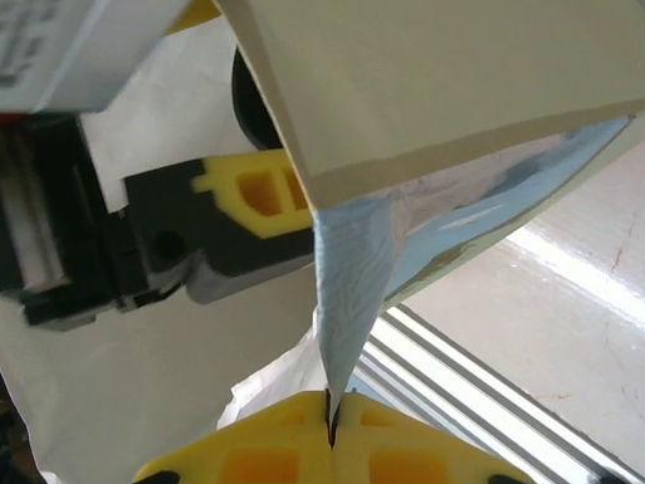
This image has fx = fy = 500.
> What's the z-distance of the point at (138, 204) from the camera? Use millimeters.
94 mm
> What's the z-distance of the point at (622, 453) from the camera? Use millimeters.
316 mm
> What's the z-distance of the point at (369, 475) from the camera? Use millimeters.
65 mm
> What's the z-distance of the point at (28, 195) from the camera? Use millimeters.
92 mm
